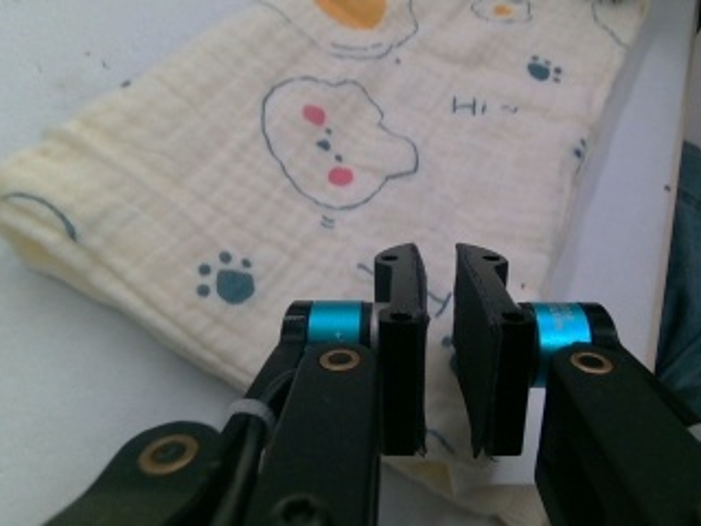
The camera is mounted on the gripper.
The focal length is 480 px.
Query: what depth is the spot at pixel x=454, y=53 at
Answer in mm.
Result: 205 mm
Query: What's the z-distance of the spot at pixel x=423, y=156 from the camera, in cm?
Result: 17.2 cm
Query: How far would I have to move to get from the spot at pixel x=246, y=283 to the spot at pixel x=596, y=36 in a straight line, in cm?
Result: 21.1 cm
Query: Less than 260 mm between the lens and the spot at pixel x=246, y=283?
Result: yep
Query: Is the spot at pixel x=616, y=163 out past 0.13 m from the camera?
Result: yep
